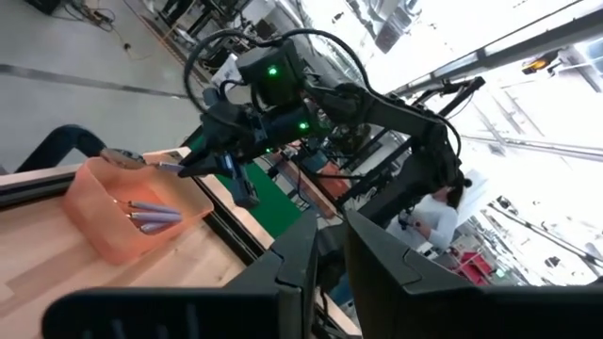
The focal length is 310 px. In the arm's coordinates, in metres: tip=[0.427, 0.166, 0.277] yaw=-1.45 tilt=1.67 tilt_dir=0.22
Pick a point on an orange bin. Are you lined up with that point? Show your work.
Orange bin: pixel (123, 221)
Spot straight below the gripper: below the image
Offset right in the image ≈ -0.090 m
Offset up in the image ≈ 0.231 m
Image right, in the arm's axes = (cos(yaw), sin(yaw)) = (cos(-1.45), sin(-1.45)) = (0.121, -0.993)
Image up, in the arm's axes = (-sin(yaw), cos(yaw)) = (0.993, 0.121)
Move = offset right × image right + offset up × image up = -0.090 × (0.121, -0.993) + 0.231 × (0.993, 0.121) = (0.218, 0.117) m
Goal = tip + move = (0.427, 0.166) + (0.218, 0.117) = (0.645, 0.283) m
Distance to move = √(0.218² + 0.117²) = 0.247 m
Lined up (within 0.02 m)? 0.247 ≥ 0.02, so no
